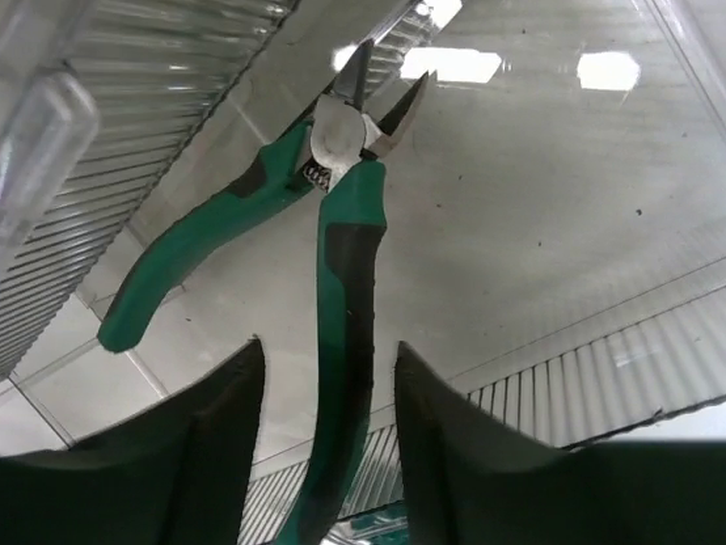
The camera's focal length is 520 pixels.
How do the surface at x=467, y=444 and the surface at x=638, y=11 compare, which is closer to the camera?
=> Going with the surface at x=467, y=444.
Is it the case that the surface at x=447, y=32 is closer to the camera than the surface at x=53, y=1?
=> no
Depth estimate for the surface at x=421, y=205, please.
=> Close to 222 millimeters.
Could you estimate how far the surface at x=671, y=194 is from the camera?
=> The surface at x=671, y=194 sits about 190 millimeters away.
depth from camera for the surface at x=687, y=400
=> 121 millimeters, roughly.
